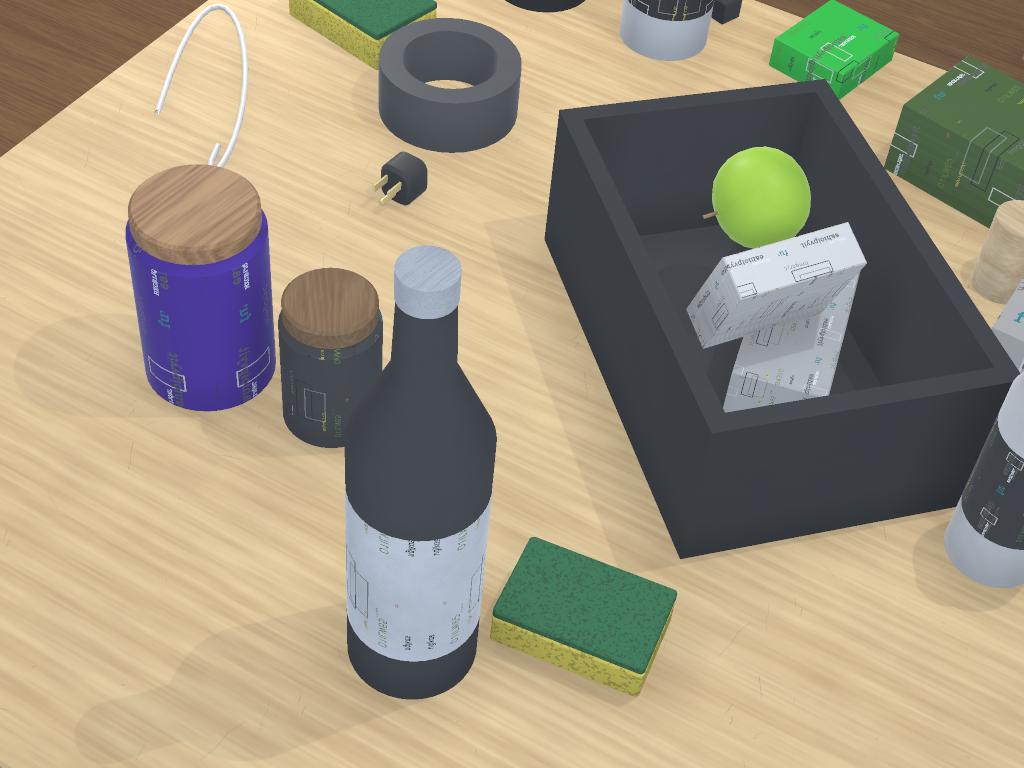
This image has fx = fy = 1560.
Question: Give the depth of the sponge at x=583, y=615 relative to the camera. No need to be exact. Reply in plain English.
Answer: The sponge at x=583, y=615 sits about 90 cm away.

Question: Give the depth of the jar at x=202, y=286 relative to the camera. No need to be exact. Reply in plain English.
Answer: The jar at x=202, y=286 sits about 94 cm away.

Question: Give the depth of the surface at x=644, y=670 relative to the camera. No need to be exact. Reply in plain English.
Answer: The surface at x=644, y=670 sits about 88 cm away.

